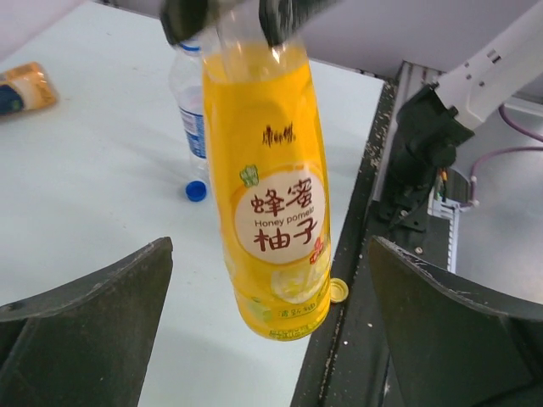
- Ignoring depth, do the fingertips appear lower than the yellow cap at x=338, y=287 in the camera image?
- No.
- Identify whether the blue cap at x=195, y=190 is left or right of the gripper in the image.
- Looks like left.
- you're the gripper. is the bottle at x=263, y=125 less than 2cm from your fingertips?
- No
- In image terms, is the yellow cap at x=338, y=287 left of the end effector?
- No
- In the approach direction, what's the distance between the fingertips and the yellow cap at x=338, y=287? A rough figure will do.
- 0.11m forward.
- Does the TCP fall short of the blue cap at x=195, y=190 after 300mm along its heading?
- No
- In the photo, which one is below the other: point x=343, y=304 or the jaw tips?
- In the photo, point x=343, y=304 is below the jaw tips.
